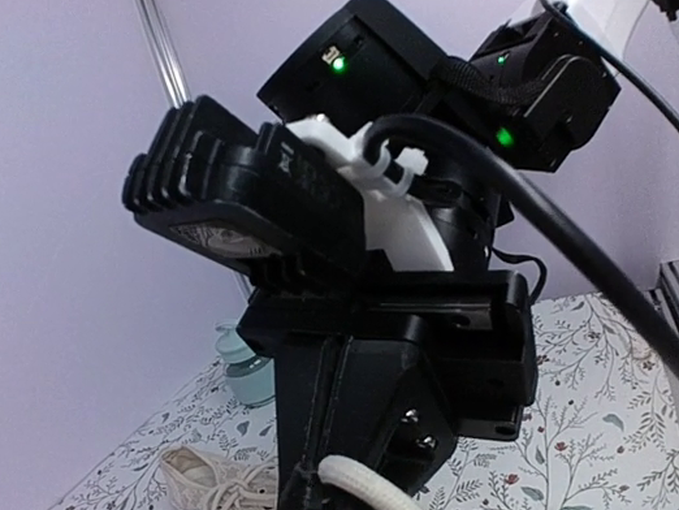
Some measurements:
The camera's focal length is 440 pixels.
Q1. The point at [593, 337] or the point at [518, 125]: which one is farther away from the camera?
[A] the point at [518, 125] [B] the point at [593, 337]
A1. [B]

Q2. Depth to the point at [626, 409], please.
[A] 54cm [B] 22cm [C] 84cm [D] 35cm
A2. [D]

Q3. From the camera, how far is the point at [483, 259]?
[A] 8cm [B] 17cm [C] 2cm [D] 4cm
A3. [B]

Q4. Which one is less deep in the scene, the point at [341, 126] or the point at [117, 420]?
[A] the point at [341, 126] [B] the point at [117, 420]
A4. [A]

